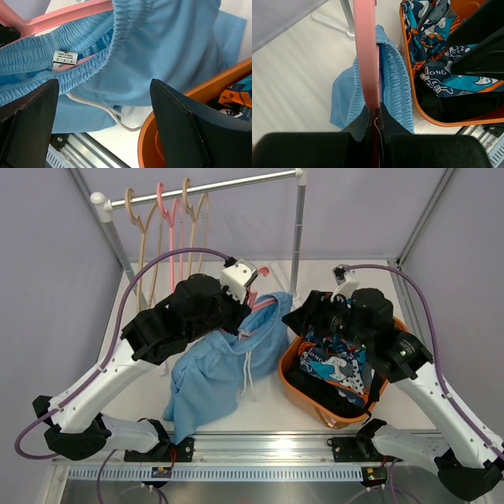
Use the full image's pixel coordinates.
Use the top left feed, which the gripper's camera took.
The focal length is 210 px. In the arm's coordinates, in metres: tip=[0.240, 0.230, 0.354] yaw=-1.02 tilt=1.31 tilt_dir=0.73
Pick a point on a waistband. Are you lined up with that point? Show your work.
Waistband: pixel (93, 68)
Going straight down, the gripper lands at: (201, 118)
Gap right in the image ≈ -0.049 m
Gap up in the image ≈ 0.036 m
Image right, in the arm's axes = (cos(yaw), sin(yaw)) = (cos(-1.02), sin(-1.02)) = (0.523, -0.852)
Image up, in the arm's axes = (-sin(yaw), cos(yaw)) = (0.852, 0.523)
Move = gap right · image right + gap up · image up = -0.049 · (0.523, -0.852) + 0.036 · (0.852, 0.523) = (0.005, 0.061) m
Goal = tip + move = (0.240, 0.230) + (0.005, 0.061) = (0.245, 0.291) m
Length of the move = √(0.005² + 0.061²) = 0.061 m
Lined up (within 0.02 m)? 0.061 ≥ 0.02, so no
